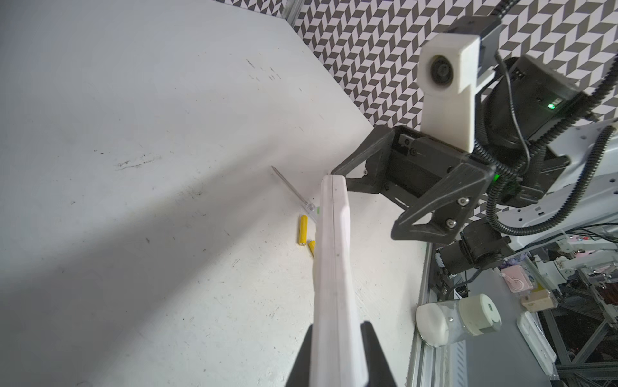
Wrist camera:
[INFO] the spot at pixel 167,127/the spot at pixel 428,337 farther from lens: The spot at pixel 428,337
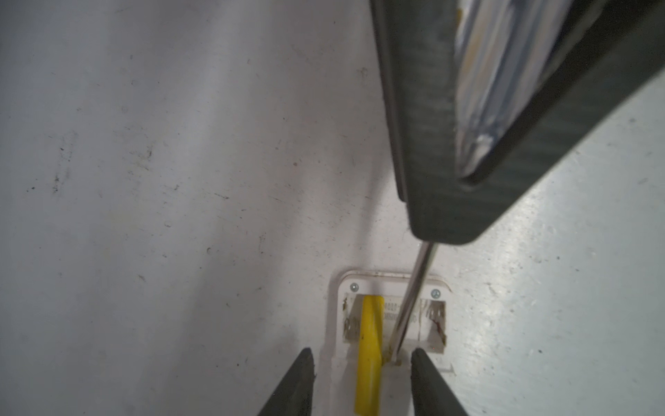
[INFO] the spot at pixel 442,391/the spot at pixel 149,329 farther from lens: The spot at pixel 149,329
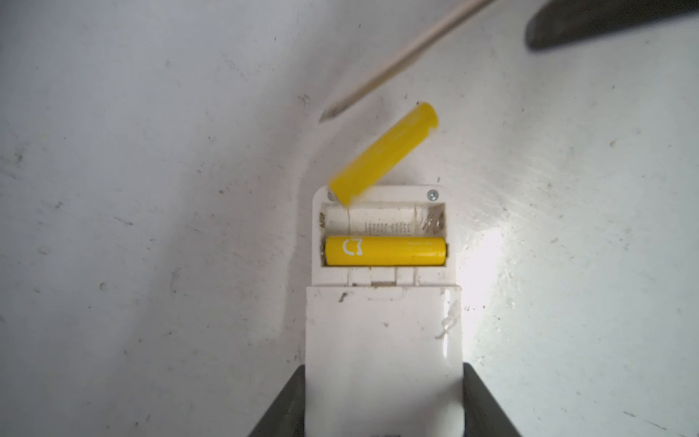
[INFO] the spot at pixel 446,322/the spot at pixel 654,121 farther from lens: The spot at pixel 654,121
